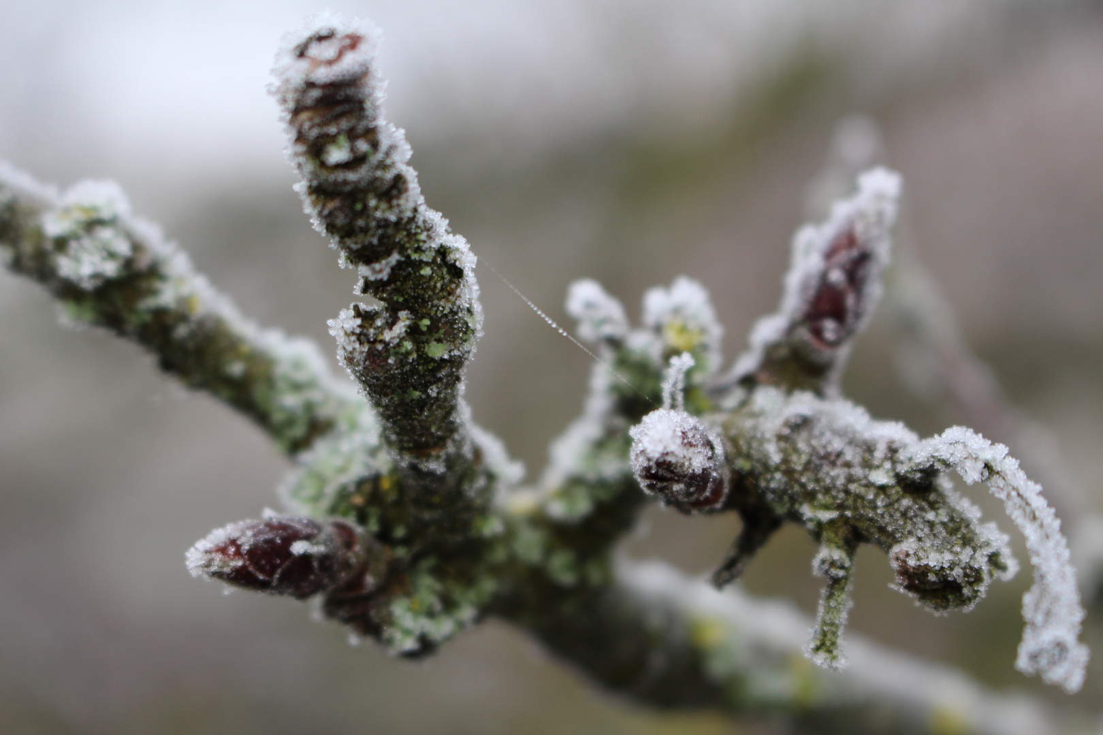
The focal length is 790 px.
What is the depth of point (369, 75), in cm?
3.2
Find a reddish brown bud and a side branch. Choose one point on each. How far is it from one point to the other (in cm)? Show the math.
Reddish brown bud: pixel (280, 554), depth ≈ 4.5 cm
Side branch: pixel (382, 250), depth ≈ 3.6 cm
Gap across the image ≈ 1.8 cm
Depth gap = 4.5 − 3.6 = 0.9 cm
Straight-line distance = √(gap across the image² + depth gap²) = √(1.8² + 0.9²) = 2.0 cm
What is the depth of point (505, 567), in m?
0.06
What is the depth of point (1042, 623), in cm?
3.9
